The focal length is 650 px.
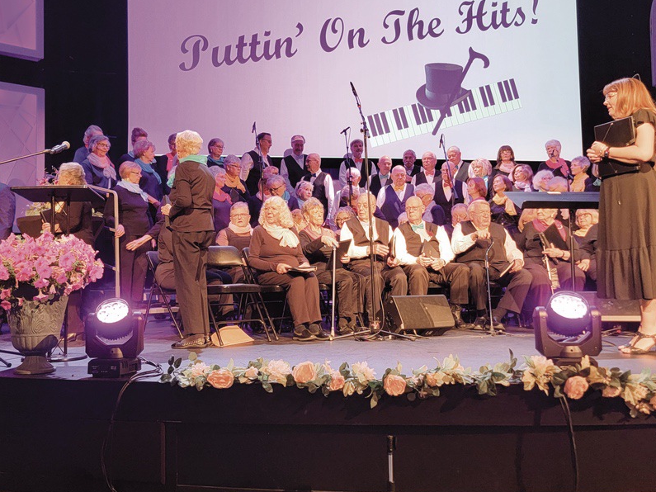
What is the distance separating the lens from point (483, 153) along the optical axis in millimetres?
7770

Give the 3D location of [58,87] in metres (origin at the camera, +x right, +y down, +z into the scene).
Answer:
(-3.25, -1.92, 7.75)

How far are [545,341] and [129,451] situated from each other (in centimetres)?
184

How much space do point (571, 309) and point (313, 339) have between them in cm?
236

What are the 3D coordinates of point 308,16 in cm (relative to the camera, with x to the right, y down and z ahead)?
(-24, -271, 770)

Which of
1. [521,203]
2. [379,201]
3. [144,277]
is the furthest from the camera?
[379,201]

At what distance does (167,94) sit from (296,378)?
5716mm

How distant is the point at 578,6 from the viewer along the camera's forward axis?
28.1 ft

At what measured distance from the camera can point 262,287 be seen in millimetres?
5030

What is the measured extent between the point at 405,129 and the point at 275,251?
10.4ft

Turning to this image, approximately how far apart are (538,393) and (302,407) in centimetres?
96

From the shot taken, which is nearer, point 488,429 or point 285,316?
point 488,429

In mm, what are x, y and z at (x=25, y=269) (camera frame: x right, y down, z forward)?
(-1430, 111, 3045)

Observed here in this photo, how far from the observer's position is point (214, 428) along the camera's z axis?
9.26ft

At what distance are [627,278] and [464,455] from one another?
1.54 meters

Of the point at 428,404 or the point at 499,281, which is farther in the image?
the point at 499,281

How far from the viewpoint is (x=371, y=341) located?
188 inches

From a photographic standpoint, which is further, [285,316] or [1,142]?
[1,142]

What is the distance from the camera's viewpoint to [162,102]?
7.60 m

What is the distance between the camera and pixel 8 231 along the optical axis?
5.95 meters

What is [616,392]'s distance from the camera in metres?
2.59

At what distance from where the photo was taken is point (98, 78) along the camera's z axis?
7969 millimetres

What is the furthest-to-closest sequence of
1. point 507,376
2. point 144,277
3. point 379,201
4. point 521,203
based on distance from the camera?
point 379,201
point 144,277
point 521,203
point 507,376
